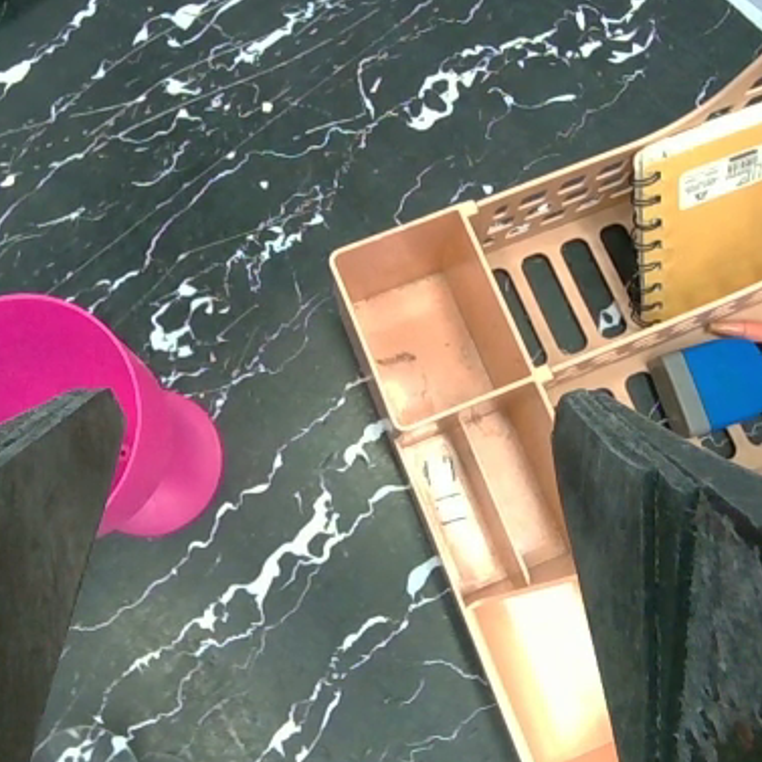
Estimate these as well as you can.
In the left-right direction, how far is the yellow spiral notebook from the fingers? With respect to the gripper tips, the lateral displacement of the yellow spiral notebook is 172 mm to the right.
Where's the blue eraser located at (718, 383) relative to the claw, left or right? Compared with the jaws, the blue eraser located at (718, 383) is off to the right.
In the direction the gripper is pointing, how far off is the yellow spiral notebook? The approach depth from the fingertips to the yellow spiral notebook is about 199 mm.
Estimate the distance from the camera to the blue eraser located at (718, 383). The camera's distance to the blue eraser located at (718, 383) comes out to 391 mm.
